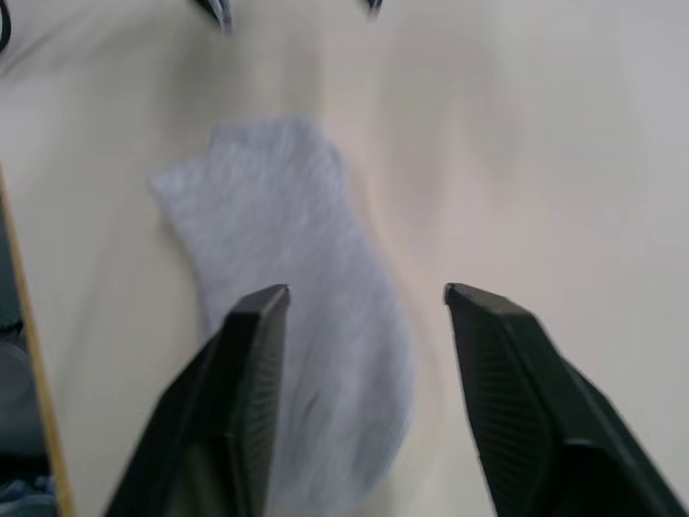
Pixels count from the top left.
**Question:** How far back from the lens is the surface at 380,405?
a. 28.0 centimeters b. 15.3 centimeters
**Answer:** b.

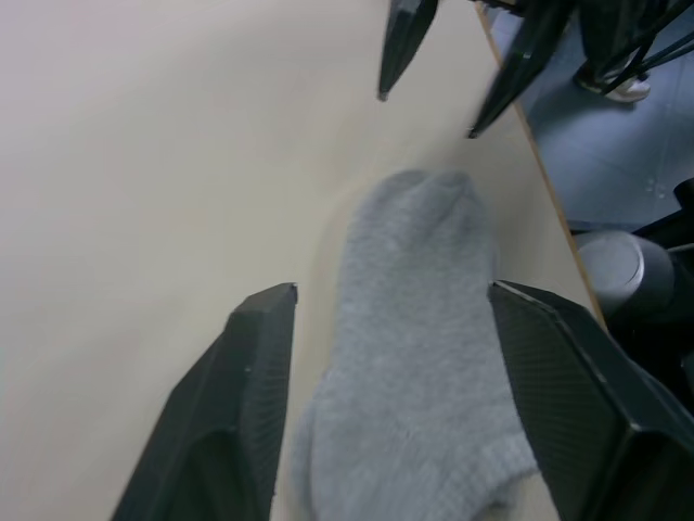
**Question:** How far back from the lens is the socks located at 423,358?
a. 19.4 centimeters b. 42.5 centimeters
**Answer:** a.

